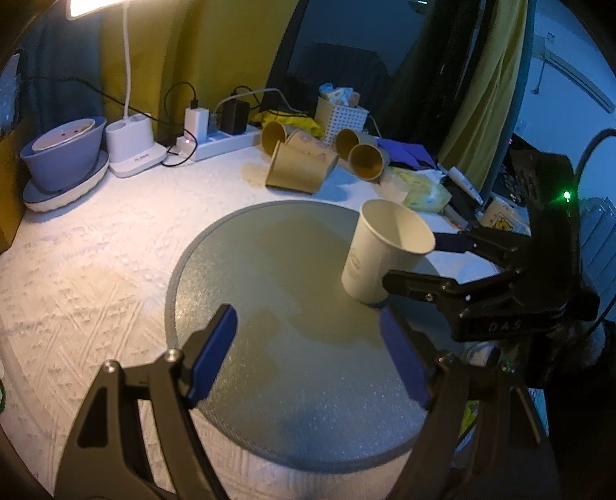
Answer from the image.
Depth estimate for pixel (x=239, y=329), please.
Answer: ~174 mm
Depth estimate for pixel (x=405, y=117), please.
Answer: ~999 mm
Depth estimate for pixel (x=336, y=159), please.
Answer: ~380 mm
Depth estimate for pixel (x=483, y=194), please.
Answer: ~922 mm
Depth estimate for pixel (x=391, y=124), please.
Answer: ~1057 mm
Depth estimate for pixel (x=234, y=111), please.
Answer: ~374 mm
Under 60 mm from the camera, pixel (x=469, y=289)? Reply YES or NO.
Answer: NO
